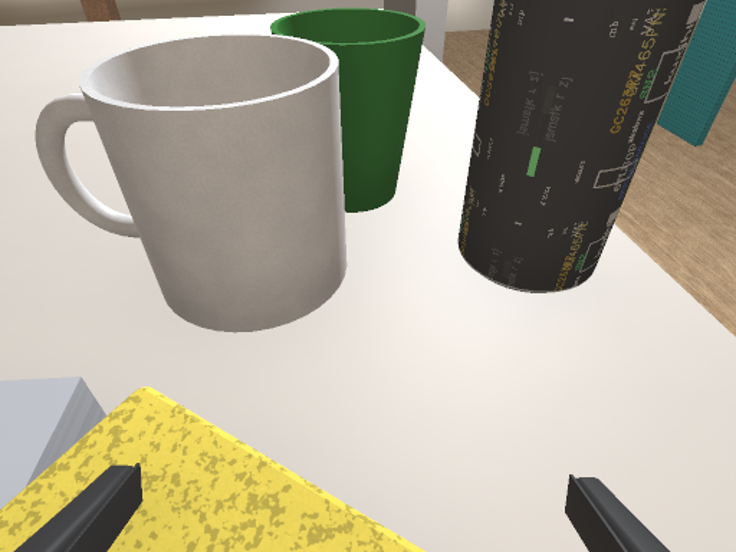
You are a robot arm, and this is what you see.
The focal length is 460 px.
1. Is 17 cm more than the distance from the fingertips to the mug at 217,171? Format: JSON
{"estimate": true}
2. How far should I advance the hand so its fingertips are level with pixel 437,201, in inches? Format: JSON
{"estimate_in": 7.2}
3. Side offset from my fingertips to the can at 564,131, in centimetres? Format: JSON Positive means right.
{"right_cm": 7.0}
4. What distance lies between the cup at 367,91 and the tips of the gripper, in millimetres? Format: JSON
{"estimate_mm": 171}
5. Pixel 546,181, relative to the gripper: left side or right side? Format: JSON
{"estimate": "right"}
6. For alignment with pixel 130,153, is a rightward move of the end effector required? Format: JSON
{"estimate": false}
